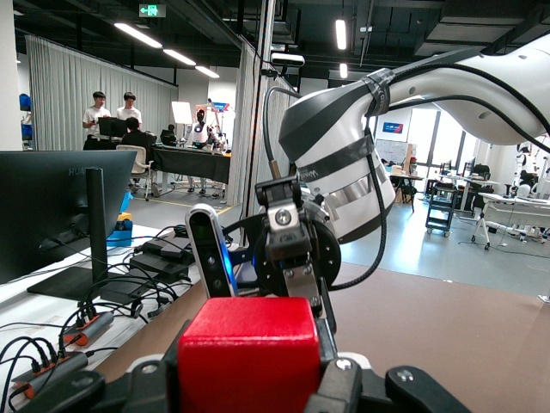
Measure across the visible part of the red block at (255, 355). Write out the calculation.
Physical span ~ 4.9 cm
Edge pixels: (178, 355), (319, 355)
Span in the image = 319 - 178 = 141 px
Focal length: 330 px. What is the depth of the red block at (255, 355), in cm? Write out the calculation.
Distance = focal length * physical span / span in the image = 330 * 4.9 / 141 = 11.5 cm
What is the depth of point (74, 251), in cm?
100.6
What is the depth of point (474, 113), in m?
0.434
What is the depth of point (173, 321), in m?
0.821
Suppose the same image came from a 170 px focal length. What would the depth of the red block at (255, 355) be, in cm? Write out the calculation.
Distance = focal length * physical span / span in the image = 170 * 4.9 / 141 = 5.9 cm
